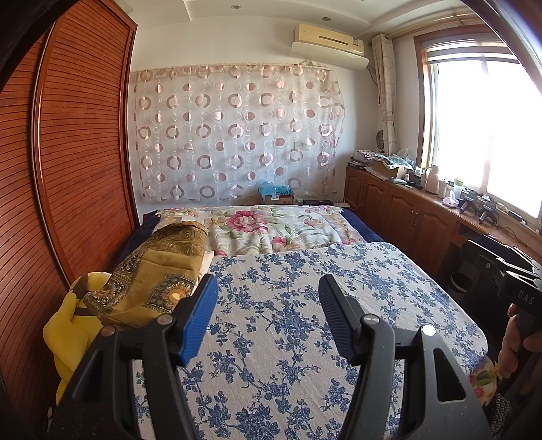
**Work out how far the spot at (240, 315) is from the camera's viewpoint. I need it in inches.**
roughly 13.1 inches

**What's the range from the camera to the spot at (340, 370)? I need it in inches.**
roughly 9.0 inches

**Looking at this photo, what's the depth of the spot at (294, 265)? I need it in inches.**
roughly 18.6 inches

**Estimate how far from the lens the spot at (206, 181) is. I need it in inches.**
roughly 80.6 inches

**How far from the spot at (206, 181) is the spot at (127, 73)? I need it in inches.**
roughly 54.1 inches

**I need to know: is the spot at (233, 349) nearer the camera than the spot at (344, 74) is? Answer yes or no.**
yes

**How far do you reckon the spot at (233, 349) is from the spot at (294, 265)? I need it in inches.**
roughly 9.9 inches

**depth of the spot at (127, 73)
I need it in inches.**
roughly 30.4 inches

